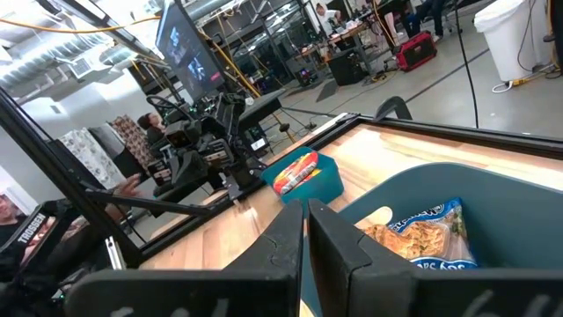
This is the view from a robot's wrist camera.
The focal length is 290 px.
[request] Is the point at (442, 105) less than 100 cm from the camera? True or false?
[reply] False.
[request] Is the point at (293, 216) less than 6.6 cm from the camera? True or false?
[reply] False.
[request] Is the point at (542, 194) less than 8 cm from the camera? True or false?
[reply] False.
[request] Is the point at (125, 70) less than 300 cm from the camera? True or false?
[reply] False.
